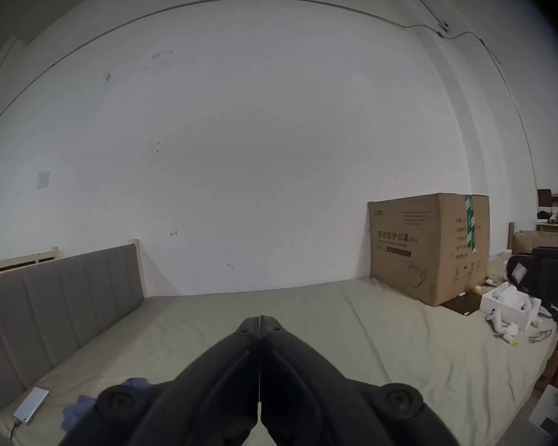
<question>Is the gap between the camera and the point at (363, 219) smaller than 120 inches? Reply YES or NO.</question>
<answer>YES</answer>
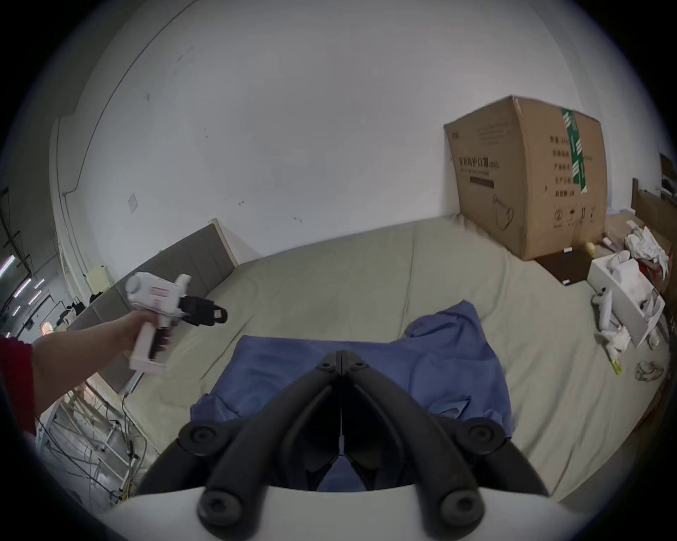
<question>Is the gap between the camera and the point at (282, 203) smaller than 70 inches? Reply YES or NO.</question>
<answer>YES</answer>
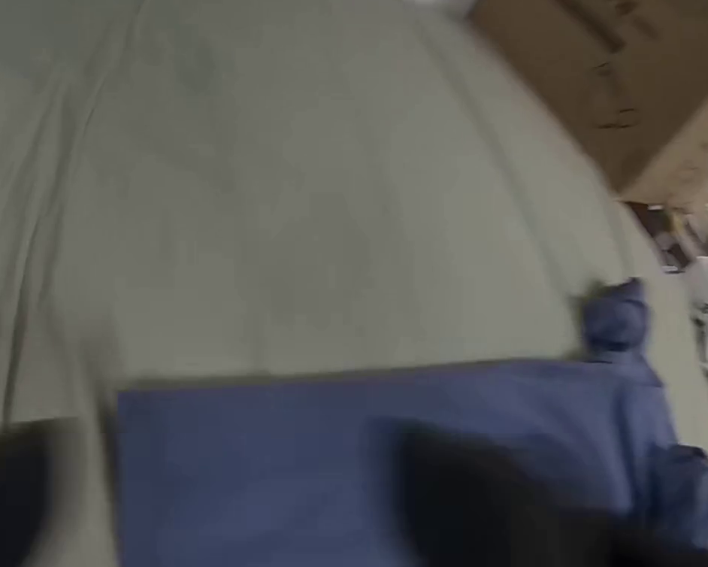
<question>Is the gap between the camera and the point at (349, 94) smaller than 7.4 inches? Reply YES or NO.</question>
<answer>NO</answer>
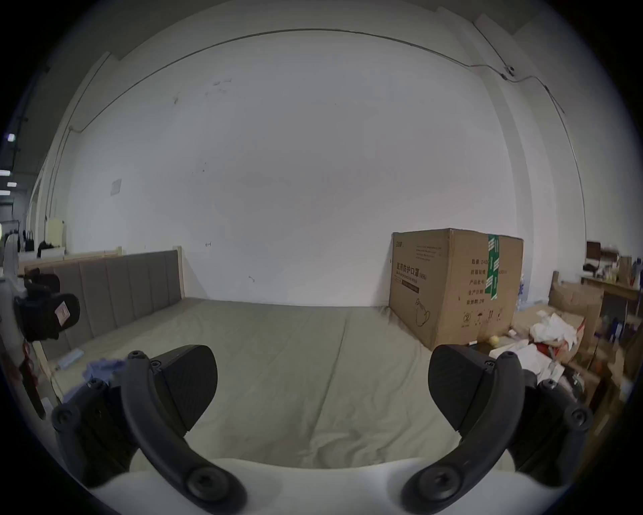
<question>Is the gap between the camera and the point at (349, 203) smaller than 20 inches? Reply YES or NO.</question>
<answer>NO</answer>
